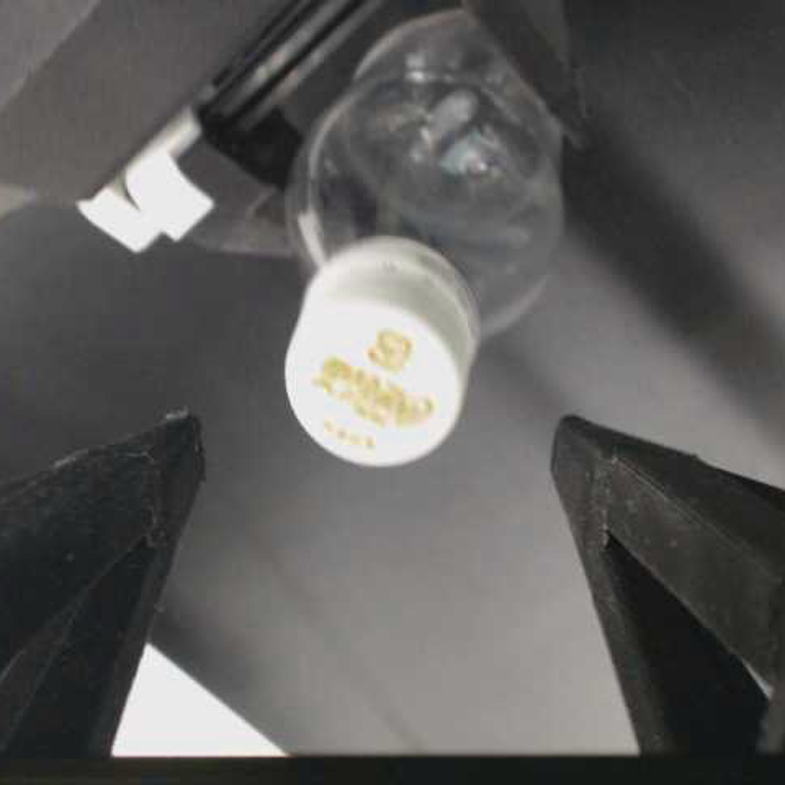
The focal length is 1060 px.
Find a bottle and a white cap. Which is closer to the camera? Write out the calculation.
Bottle: pixel (426, 211), depth ≈ 22.7 cm
White cap: pixel (385, 339), depth ≈ 17.0 cm
Comparison: 17.0 < 22.7
Answer: white cap
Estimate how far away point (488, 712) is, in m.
0.480
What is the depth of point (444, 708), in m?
0.484
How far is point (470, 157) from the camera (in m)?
0.232
